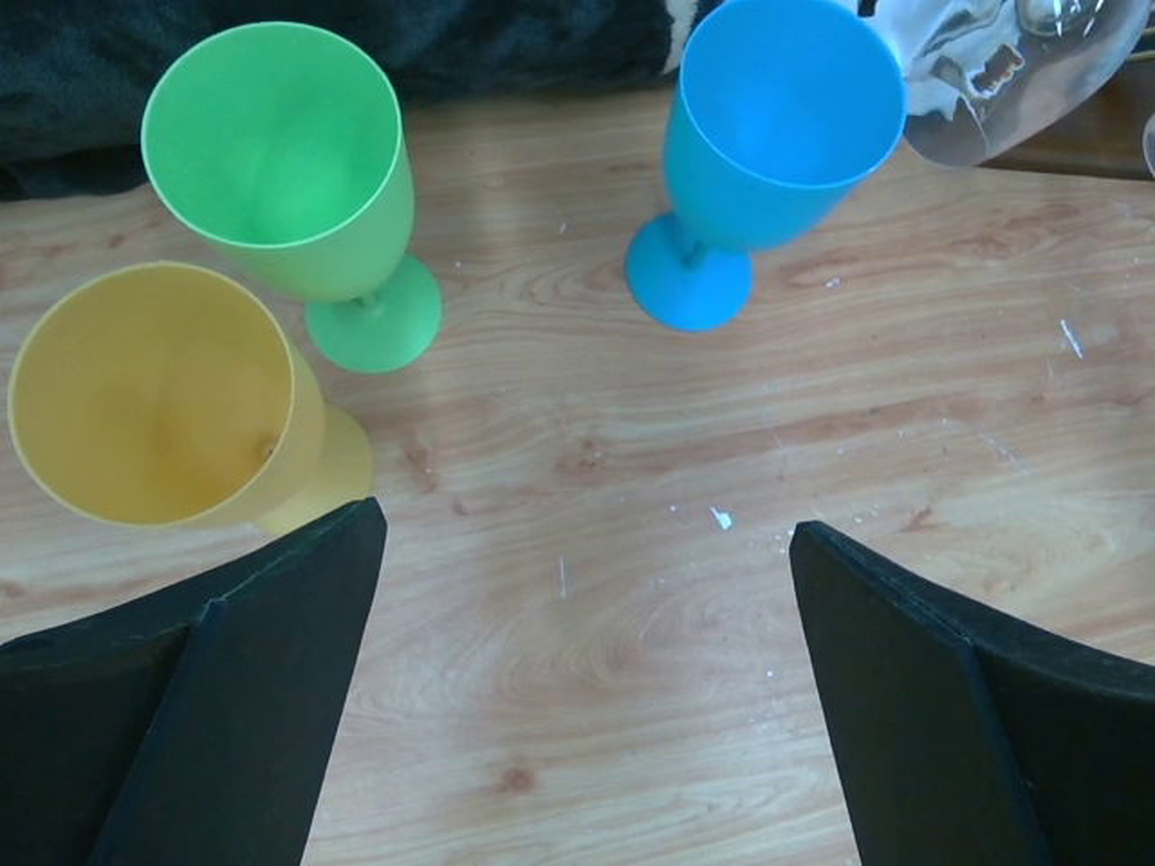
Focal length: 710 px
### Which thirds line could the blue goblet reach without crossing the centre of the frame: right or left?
right

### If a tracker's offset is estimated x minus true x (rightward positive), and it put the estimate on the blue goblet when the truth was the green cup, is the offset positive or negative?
positive

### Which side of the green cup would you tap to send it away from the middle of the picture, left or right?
right

